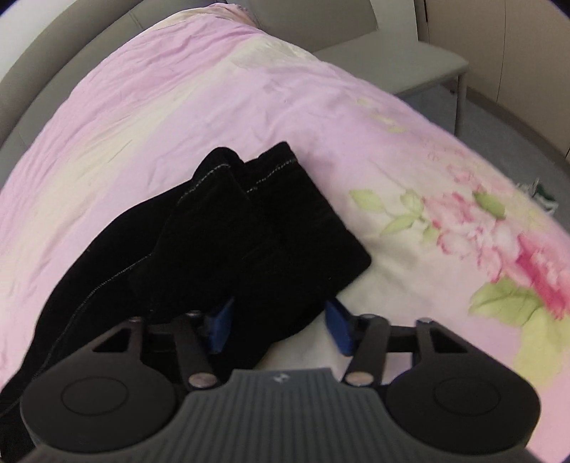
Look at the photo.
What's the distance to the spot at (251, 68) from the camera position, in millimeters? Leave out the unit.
318

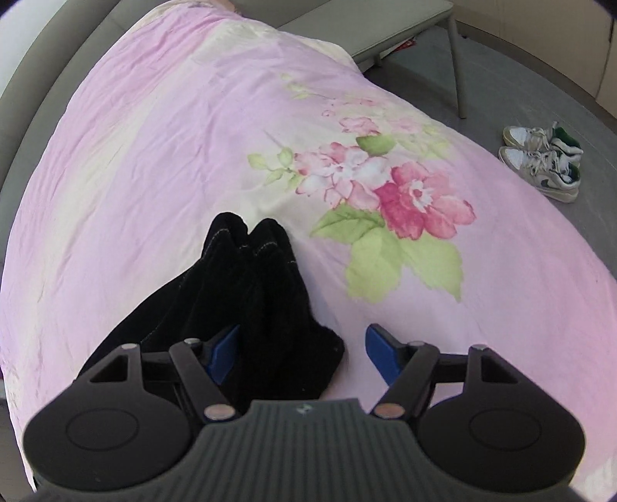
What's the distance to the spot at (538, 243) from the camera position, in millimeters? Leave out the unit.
157

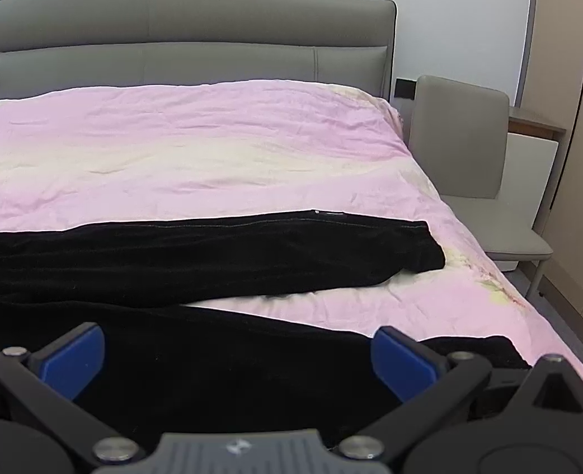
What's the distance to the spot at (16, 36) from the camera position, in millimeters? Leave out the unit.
1233

